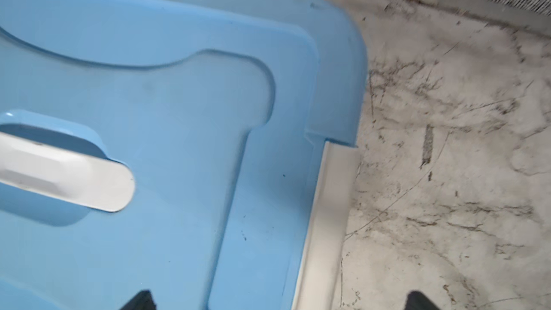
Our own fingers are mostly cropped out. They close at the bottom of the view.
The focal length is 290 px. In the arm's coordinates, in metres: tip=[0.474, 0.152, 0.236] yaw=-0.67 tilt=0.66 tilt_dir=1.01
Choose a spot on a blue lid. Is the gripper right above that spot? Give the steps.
Blue lid: at (200, 80)
Where the gripper would land: (285, 277)
Error right in the image ≈ -0.045 m
Error up in the image ≈ 0.094 m
Image right, in the arm's axes = (cos(yaw), sin(yaw)) = (cos(-0.67), sin(-0.67)) = (0.784, -0.621)
Image up, in the arm's axes = (-sin(yaw), cos(yaw)) = (0.621, 0.784)
Move = error right × image right + error up × image up = -0.045 × (0.784, -0.621) + 0.094 × (0.621, 0.784) = (0.023, 0.102) m
Goal = tip + move = (0.474, 0.152) + (0.023, 0.102) = (0.497, 0.254) m
Length of the move = √(0.023² + 0.102²) = 0.105 m
Lined up (within 0.02 m)? 0.105 ≥ 0.02, so no
